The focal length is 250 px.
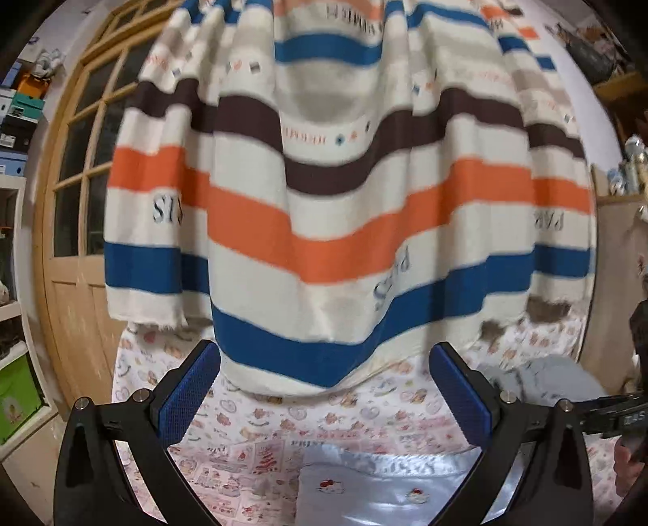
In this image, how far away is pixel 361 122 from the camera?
356mm

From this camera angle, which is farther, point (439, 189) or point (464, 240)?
point (439, 189)

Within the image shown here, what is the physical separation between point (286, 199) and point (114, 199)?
256mm

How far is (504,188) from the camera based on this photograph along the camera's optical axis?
0.289m

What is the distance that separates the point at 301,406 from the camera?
381mm

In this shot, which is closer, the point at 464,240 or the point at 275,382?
the point at 464,240

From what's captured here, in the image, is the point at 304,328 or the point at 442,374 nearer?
the point at 442,374

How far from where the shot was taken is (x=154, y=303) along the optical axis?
0.915 ft

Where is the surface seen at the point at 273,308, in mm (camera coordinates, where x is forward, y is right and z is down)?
(285, -57, 45)

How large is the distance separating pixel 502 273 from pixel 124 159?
590 mm

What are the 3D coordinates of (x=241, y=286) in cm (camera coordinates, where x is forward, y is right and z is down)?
(28.0, -9.5, 1.9)

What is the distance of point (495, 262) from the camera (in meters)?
0.307

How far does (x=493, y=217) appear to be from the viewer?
0.978ft

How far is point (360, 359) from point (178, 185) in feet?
1.116

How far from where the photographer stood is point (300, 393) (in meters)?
0.301

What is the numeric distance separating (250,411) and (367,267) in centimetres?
32.8

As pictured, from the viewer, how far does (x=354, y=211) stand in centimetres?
32.0
